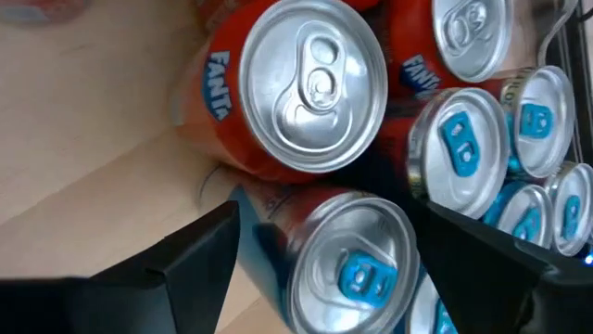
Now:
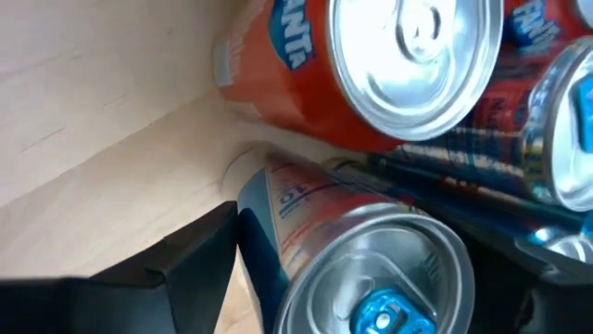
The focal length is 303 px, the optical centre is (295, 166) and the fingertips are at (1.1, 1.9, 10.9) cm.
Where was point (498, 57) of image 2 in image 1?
[388, 103]
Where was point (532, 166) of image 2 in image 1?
[418, 189]
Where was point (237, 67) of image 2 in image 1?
[185, 113]
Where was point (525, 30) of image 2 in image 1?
[415, 78]
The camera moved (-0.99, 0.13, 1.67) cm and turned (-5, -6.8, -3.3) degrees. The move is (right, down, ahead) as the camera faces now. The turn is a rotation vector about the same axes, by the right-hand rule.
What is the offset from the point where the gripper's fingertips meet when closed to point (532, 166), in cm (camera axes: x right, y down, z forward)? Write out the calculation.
In image 1: (418, 189)
Lens distortion: small
With the camera's turn undone = (418, 189) rotated by (5, 6.8, 3.3) degrees = (461, 172)
Parallax in x = 461 − 532 = -71 px
Pixels from centre = 461 − 295 = 166 px
Depth = (focal length × move right − pixels from centre × move ahead) ÷ parallax = (303 × (-0.99) − 166 × 1.67) ÷ (-71) = (-299.97 − 277.22) ÷ (-71) = -577.19 ÷ (-71) = 8.1 cm
Right of the camera = (x − centre x) × depth ÷ focal length = (532 − 295) × 8.1 ÷ 303 = 6.3 cm
Down from the camera = (y − centre y) × depth ÷ focal length = (166 − 166) × 8.1 ÷ 303 = 0.0 cm
Offset = (right, down, depth) − fingertips = (6.3, 0.0, 8.1) − (1.1, 1.9, 10.9) = (5.2, -1.9, -2.8) cm
If I closed now, would that point be between the fingertips? no
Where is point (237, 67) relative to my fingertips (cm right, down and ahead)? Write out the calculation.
In image 1: (185, 113)
Lens distortion: small
With the camera's turn undone = (185, 113) rotated by (5, 6.8, 3.3) degrees = (226, 82)
Parallax in y = 82 − 67 = 15 px
Pixels from centre = 82 − 166 = -84 px
Depth = (focal length × move down − pixels from centre × move ahead) ÷ parallax = (303 × 0.13 − (-84) × 1.67) ÷ 15 = (39.39 − (-140.28)) ÷ 15 = 179.67 ÷ 15 = 12.0 cm
Right of the camera = (x − centre x) × depth ÷ focal length = (237 − 295) × 12.0 ÷ 303 = -2.3 cm
Down from the camera = (y − centre y) × depth ÷ focal length = (67 − 166) × 12.0 ÷ 303 = -3.9 cm
Offset = (right, down, depth) − fingertips = (-2.3, -3.9, 12.0) − (1.1, 1.9, 10.9) = (-3.4, -5.8, 1.1) cm
If I closed now, would that point be between the fingertips? no
